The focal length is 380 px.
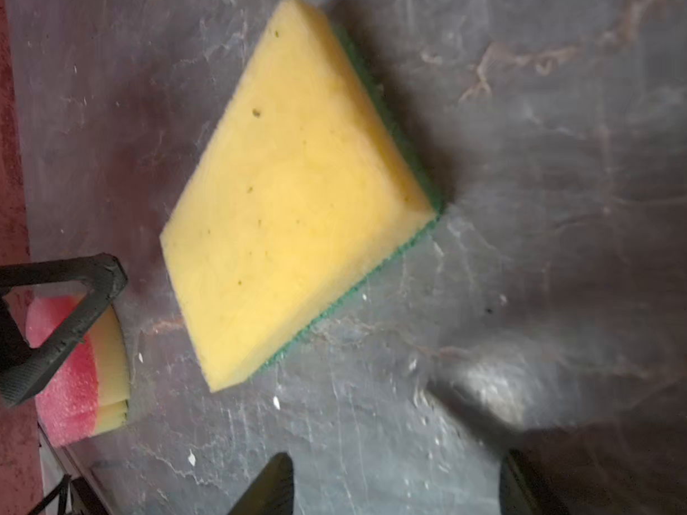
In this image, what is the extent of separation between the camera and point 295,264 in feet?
0.377

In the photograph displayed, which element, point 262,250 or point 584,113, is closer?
point 584,113

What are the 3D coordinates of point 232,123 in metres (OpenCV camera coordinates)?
(-0.036, -0.042, 0.134)

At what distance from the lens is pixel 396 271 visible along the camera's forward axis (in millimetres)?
114

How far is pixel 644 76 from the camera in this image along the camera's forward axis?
66 mm

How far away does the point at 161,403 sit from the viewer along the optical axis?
0.257m

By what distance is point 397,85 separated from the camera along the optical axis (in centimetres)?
10.9

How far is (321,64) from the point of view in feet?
0.331

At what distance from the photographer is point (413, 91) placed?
0.105 meters

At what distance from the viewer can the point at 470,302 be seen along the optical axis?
9.7 cm

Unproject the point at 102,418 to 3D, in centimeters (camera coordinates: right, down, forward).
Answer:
(-16.9, 10.8, 29.3)

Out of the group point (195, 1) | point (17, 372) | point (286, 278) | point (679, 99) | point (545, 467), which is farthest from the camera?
point (17, 372)

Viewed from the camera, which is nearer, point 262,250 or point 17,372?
point 262,250

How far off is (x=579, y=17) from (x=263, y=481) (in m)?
0.115

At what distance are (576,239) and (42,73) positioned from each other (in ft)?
1.555

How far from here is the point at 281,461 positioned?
9.1 centimetres

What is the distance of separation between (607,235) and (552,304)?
0.019 meters

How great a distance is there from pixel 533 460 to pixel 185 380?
195 millimetres

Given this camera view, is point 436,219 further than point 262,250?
No

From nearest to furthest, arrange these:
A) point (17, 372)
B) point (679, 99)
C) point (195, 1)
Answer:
point (679, 99) → point (195, 1) → point (17, 372)

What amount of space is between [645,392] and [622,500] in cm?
2.4

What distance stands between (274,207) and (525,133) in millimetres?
74

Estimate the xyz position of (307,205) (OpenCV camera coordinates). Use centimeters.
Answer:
(-0.9, -1.4, 10.9)
